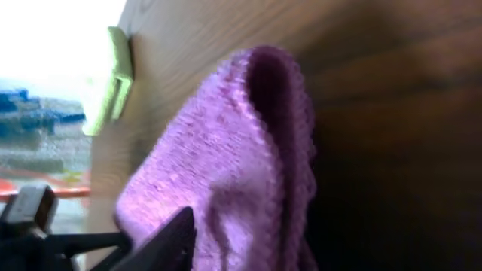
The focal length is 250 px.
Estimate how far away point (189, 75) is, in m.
0.192
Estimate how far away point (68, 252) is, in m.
0.232
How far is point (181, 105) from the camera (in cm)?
20.2
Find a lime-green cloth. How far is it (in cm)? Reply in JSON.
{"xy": [109, 86], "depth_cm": 35.3}
